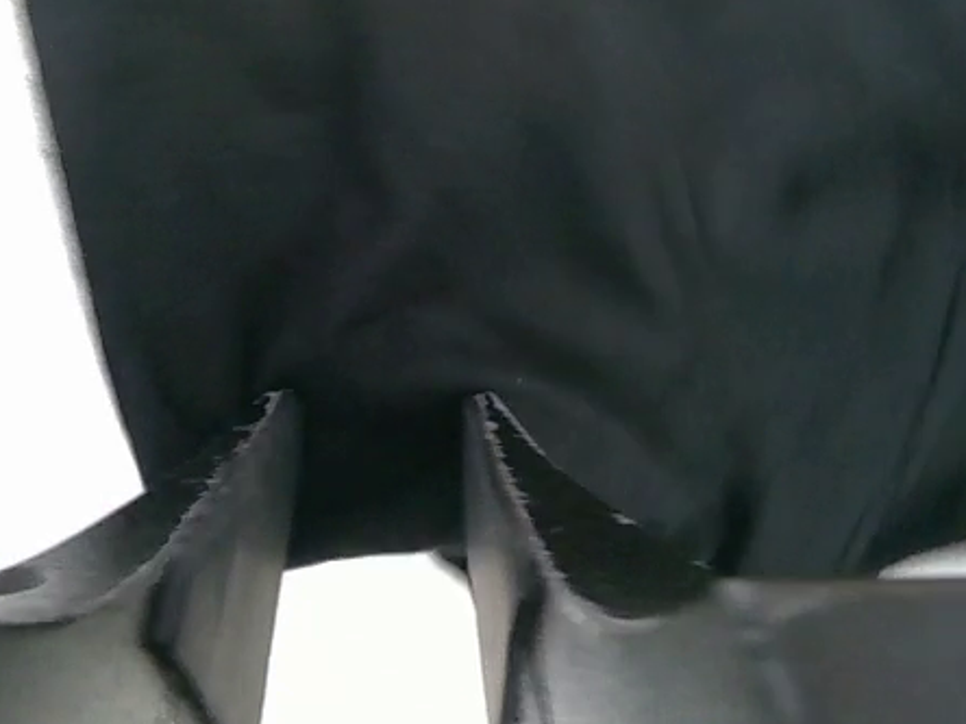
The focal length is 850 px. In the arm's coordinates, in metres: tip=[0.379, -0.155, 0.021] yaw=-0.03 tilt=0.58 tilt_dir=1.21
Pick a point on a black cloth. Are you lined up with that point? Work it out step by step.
Black cloth: at (673, 127)
Going straight down, the gripper lands at: (380, 397)
Offset right in the picture ≈ 0.054 m
Offset up in the picture ≈ 0.046 m
Picture right, in the arm's axes = (cos(yaw), sin(yaw)) = (cos(-0.03), sin(-0.03)) = (1.000, -0.030)
Picture up, in the arm's axes = (-sin(yaw), cos(yaw)) = (0.030, 1.000)
Move = offset right * picture right + offset up * picture up = 0.054 * (1.000, -0.030) + 0.046 * (0.030, 1.000) = (0.055, 0.044) m
Target = tip + move = (0.379, -0.155) + (0.055, 0.044) = (0.434, -0.111) m
Length of the move = sqrt(0.055^2 + 0.044^2) = 0.070 m
Lined up (within 0.02 m)? 0.070 >= 0.02, so no
